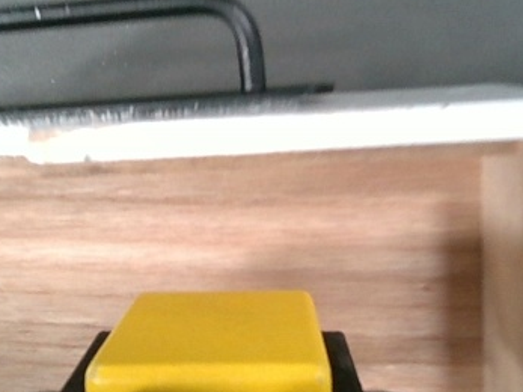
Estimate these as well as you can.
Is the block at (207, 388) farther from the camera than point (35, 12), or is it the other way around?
point (35, 12)

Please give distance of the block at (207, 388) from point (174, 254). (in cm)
around 10.3cm

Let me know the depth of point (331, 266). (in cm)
around 21.6cm

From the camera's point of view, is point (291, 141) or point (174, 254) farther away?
point (174, 254)

